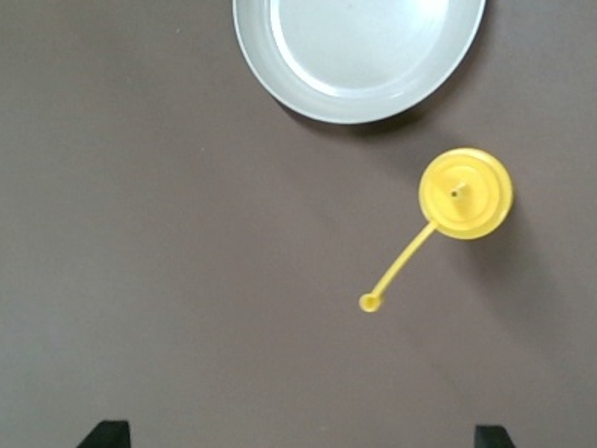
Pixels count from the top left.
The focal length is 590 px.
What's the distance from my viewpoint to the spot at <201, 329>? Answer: 53.2 cm.
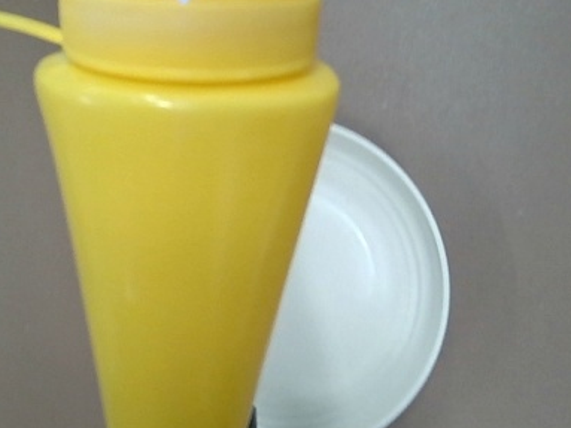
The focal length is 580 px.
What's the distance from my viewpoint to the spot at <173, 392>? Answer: 7.9 cm.
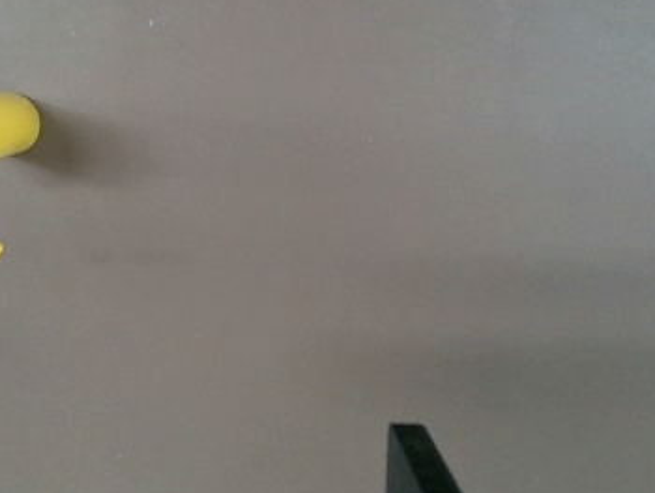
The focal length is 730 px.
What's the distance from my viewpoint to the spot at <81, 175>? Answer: 53.6 cm.
